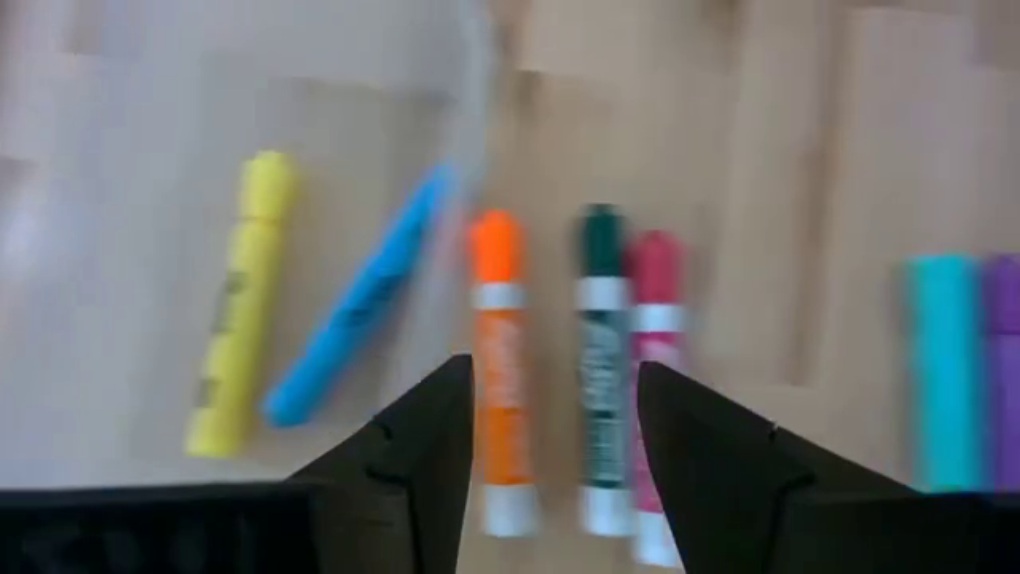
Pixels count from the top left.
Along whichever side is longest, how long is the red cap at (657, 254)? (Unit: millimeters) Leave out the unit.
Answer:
26
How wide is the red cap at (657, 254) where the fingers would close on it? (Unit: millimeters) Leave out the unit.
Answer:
19
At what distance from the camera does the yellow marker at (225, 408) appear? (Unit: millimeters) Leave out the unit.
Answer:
198
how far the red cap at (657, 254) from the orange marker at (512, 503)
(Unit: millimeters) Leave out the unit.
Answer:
106
